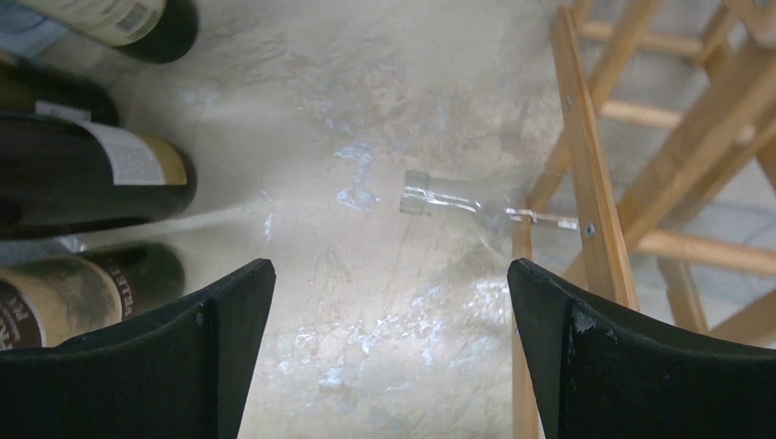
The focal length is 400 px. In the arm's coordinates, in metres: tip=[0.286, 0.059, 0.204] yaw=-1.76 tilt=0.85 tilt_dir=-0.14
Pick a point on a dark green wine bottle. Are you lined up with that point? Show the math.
Dark green wine bottle: pixel (69, 294)
Going straight down, the gripper lands at: (405, 232)
Offset right in the image ≈ -0.197 m
Offset up in the image ≈ -0.031 m
Image right, in the arm's axes = (cos(yaw), sin(yaw)) = (cos(-1.76), sin(-1.76)) = (-0.188, -0.982)
Image up, in the arm's axes = (-sin(yaw), cos(yaw)) = (0.982, -0.188)
Move = offset right × image right + offset up × image up = -0.197 × (-0.188, -0.982) + (-0.031) × (0.982, -0.188) = (0.007, 0.199) m
New position = tip + move = (0.286, 0.059) + (0.007, 0.199) = (0.293, 0.258) m
Distance to move = √(0.007² + 0.199²) = 0.199 m
Lined up (within 0.02 m)? 0.199 ≥ 0.02, so no
